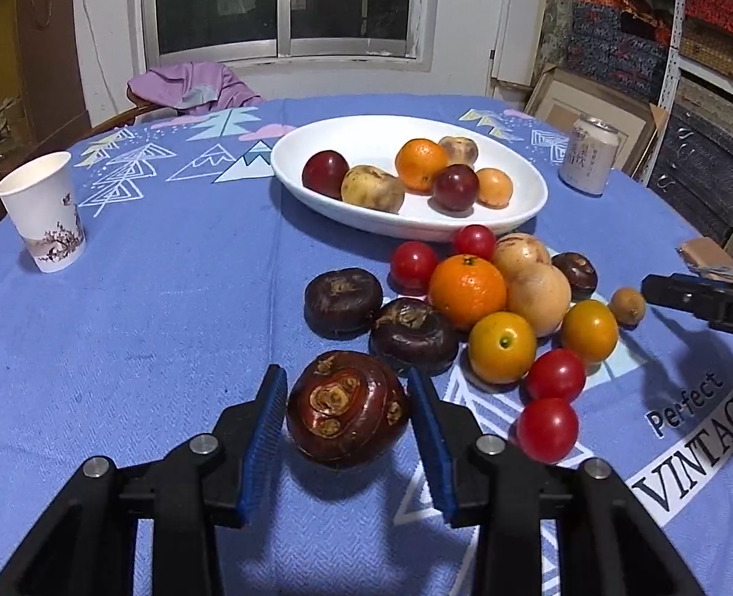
Check: the point at x=415, y=63 nearer than 98 inches to camera?
A) No
B) Yes
Answer:
B) Yes
Please tell me the depth of the point at x=155, y=37 as seen from the camera.
A) 12 inches
B) 26 inches
C) 17 inches
D) 39 inches
Answer:
D) 39 inches
For my depth test, please say which of the point at x=88, y=117 and the point at x=374, y=384 is the farther object.
A) the point at x=88, y=117
B) the point at x=374, y=384
Answer:
A) the point at x=88, y=117
What's the camera depth reading for the point at x=89, y=265?
A) 9 inches
B) 16 inches
Answer:
A) 9 inches
Tell me: the point at x=165, y=477 or the point at x=456, y=242, which is nearer the camera?
A) the point at x=165, y=477
B) the point at x=456, y=242
Answer:
A) the point at x=165, y=477
Distance, the point at x=374, y=384 to the point at x=456, y=242?
A) 5 inches
B) 23 inches
C) 11 inches
D) 3 inches
Answer:
A) 5 inches
Q: distance between the point at x=89, y=265 and the point at x=165, y=477?
A) 3 inches
B) 5 inches
C) 10 inches
D) 19 inches
Answer:
C) 10 inches
